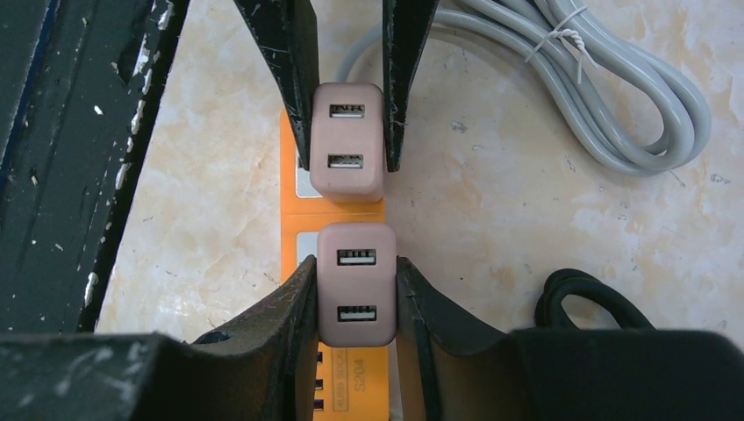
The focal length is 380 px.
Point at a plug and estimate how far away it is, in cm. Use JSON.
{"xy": [357, 253], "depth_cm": 12.2}
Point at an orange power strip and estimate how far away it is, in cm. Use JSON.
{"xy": [352, 398], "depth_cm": 17.1}
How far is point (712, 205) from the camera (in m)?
0.20
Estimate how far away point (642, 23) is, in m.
0.21
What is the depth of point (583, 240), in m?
0.20
